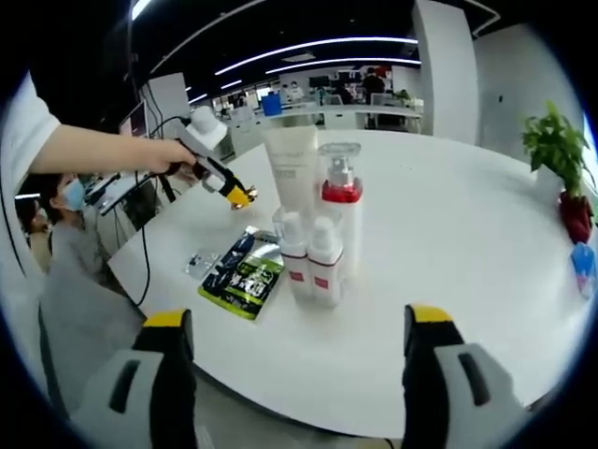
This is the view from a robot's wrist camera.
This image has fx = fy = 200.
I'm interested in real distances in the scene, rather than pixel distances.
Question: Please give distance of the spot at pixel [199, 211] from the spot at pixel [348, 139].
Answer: About 2.3 ft.

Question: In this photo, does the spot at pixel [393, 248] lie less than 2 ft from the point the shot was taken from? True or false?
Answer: True.

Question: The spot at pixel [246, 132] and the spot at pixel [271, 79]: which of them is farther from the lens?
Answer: The spot at pixel [271, 79].

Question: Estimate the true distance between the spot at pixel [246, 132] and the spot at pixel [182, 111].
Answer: About 7.5 ft.

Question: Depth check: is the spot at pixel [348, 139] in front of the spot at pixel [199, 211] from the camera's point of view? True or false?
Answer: False.

